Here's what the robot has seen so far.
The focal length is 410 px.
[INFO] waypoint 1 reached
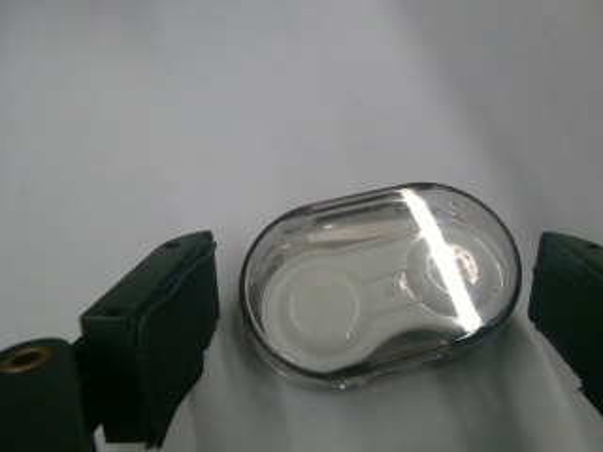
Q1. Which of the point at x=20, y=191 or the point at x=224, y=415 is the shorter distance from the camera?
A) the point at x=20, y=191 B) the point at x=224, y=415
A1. B)

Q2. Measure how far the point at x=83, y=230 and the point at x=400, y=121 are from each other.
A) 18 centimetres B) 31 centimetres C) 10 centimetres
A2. C)

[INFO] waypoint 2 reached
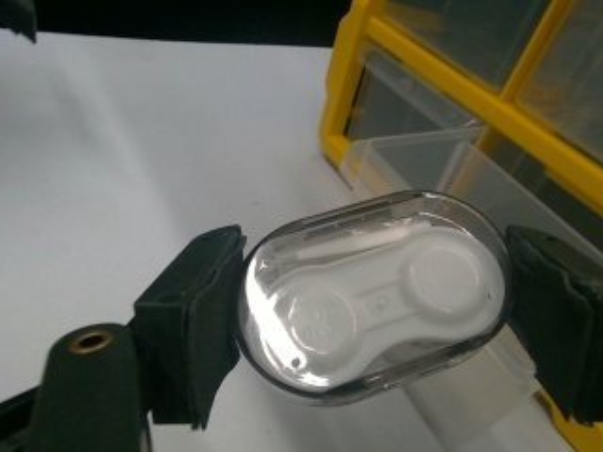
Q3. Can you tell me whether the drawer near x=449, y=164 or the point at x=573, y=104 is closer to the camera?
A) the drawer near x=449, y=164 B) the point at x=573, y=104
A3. B)

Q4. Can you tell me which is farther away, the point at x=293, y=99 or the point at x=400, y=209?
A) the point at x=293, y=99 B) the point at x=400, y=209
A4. A)

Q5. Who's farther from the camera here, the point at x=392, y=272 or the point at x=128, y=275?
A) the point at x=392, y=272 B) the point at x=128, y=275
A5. B)

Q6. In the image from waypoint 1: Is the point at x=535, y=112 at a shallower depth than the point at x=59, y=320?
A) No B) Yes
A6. A)

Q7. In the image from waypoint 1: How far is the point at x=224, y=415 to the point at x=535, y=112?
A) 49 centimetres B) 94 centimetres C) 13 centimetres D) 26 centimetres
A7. C)

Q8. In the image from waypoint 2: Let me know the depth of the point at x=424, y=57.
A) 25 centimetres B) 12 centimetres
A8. A)

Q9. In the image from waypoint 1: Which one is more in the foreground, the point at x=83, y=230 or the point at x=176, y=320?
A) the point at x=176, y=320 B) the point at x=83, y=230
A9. A)

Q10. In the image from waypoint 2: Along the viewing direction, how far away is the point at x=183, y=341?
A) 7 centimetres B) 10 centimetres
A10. A)

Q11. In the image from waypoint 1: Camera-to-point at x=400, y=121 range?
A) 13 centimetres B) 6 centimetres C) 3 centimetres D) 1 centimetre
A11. A)

